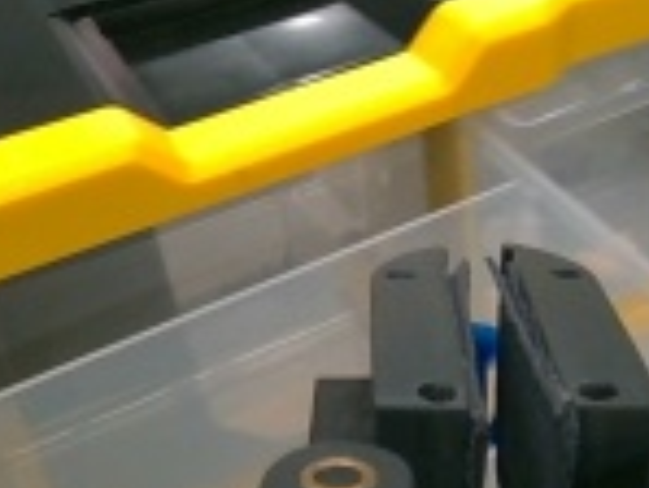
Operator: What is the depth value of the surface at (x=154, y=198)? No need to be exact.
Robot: 164 millimeters
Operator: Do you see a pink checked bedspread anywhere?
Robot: no
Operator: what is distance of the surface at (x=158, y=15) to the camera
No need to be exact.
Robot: 218 millimeters
